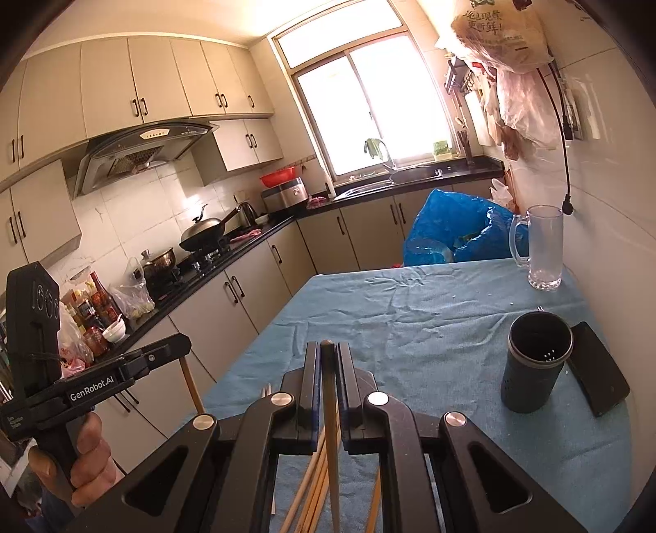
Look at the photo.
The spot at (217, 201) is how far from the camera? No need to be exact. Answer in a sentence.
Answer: Its depth is about 182 cm.
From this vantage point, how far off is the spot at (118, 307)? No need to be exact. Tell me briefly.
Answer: 85 cm or so.
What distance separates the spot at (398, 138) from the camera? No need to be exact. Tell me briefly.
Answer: Maybe 173 cm.
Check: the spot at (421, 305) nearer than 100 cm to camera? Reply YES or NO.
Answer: YES.
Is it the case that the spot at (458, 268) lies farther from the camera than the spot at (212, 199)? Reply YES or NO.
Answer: NO.
